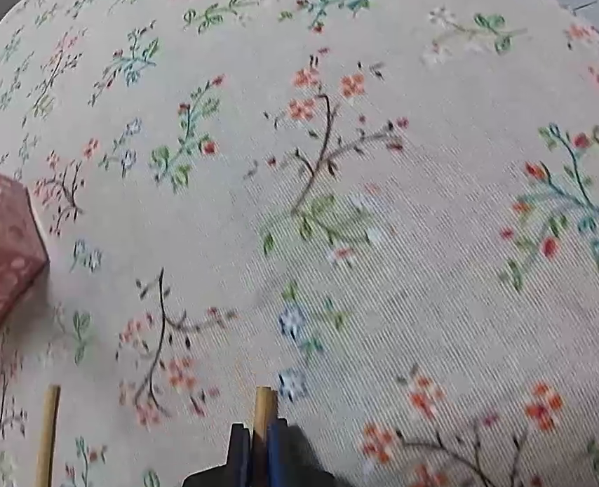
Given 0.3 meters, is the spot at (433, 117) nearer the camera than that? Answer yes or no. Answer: Yes.
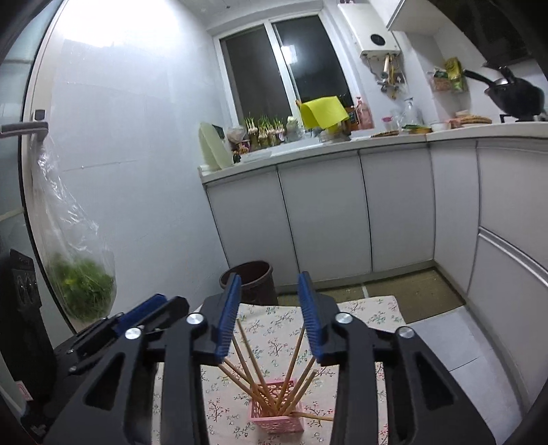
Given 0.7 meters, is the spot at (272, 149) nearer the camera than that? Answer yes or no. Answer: No.
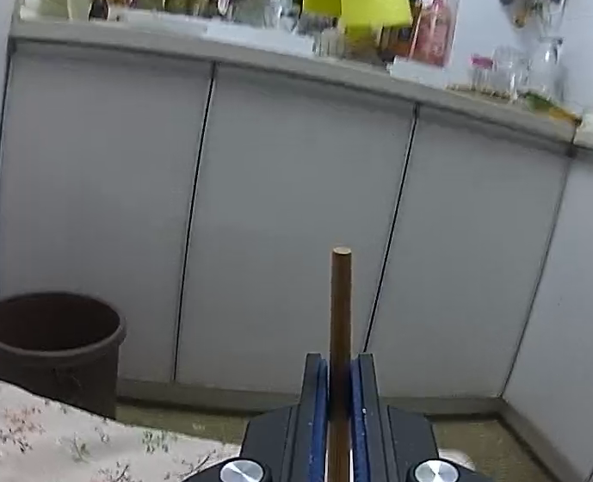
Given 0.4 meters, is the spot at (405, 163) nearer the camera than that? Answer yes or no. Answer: No.
